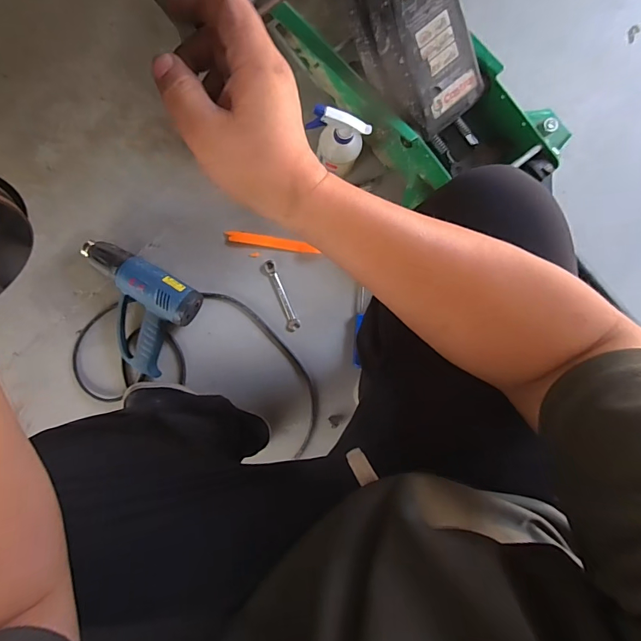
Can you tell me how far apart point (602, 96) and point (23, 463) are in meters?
1.077

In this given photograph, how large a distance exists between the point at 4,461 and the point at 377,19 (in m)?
0.673

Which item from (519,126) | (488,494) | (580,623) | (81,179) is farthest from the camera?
(81,179)

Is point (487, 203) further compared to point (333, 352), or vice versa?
point (333, 352)

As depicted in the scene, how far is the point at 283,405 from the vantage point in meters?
0.812

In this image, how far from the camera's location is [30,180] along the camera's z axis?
72.3 cm

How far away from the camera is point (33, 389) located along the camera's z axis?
77.5cm

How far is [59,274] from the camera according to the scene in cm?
74.8

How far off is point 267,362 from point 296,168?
1.922 feet

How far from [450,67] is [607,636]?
0.674 meters

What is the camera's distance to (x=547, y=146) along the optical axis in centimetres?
67.1

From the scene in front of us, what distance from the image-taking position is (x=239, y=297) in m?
0.780

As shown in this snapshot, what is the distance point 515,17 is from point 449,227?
2.656 ft

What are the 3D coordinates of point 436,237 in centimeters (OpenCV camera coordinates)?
(7.7, -5.7, 28.3)

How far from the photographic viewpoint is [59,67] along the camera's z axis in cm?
71.4

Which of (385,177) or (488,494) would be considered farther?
(385,177)

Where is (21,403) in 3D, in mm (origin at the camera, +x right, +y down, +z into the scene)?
(-598, 164, 769)

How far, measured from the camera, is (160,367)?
76.6 centimetres

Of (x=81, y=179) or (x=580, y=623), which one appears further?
(x=81, y=179)

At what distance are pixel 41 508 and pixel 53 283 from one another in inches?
24.52

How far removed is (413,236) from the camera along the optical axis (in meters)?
0.278

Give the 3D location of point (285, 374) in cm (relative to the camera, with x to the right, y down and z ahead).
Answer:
(-7.4, 10.4, 80.6)

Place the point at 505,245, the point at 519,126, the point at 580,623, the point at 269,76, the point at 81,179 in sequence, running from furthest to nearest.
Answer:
the point at 81,179, the point at 519,126, the point at 505,245, the point at 269,76, the point at 580,623
